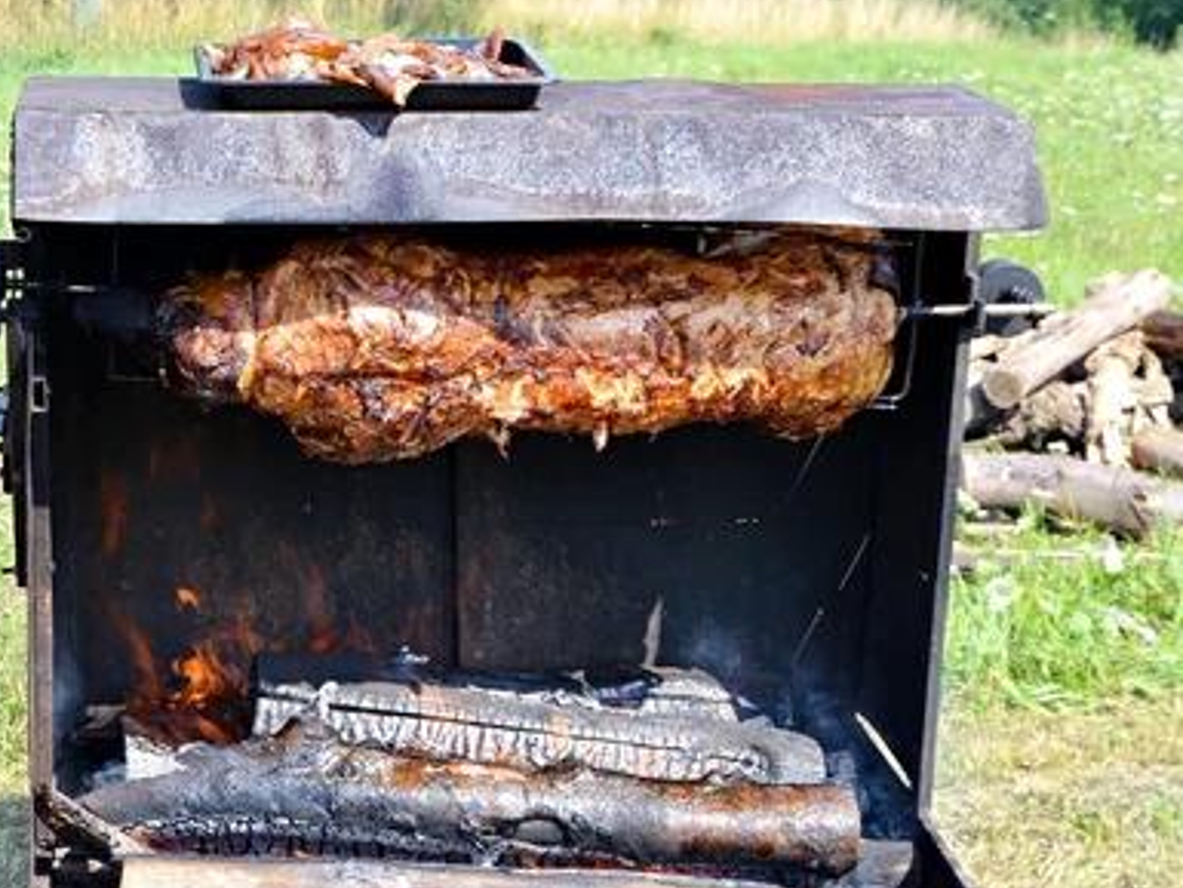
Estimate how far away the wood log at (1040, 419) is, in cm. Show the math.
Edge pixels: (993, 430), (1086, 430)
Actual size ≈ 37.2 cm
Size in pixels = 1086 - 993 = 93 px
Focal length ≈ 1870 px
Depth = focal length × actual size / size in pixels = 1870 × 37.2 / 93 = 748.0 cm
